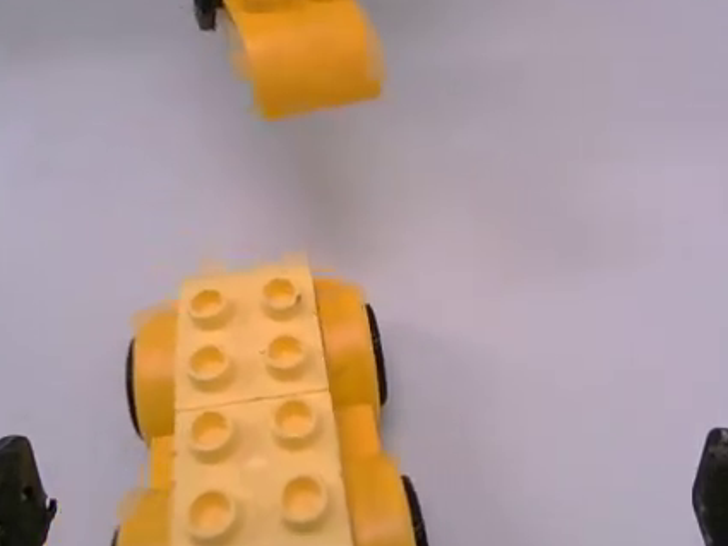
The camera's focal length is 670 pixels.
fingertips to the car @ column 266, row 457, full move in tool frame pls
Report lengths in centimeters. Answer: Go 2.0 cm left, 2.3 cm down and 2.6 cm forward.
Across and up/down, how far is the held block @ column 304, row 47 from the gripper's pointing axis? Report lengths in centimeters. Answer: Go 1.6 cm left and 4.0 cm up.
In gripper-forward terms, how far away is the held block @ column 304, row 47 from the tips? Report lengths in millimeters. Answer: 98 mm or so.
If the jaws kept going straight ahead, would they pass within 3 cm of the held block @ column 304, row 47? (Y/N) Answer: N
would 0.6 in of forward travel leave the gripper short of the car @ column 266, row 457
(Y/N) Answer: Y
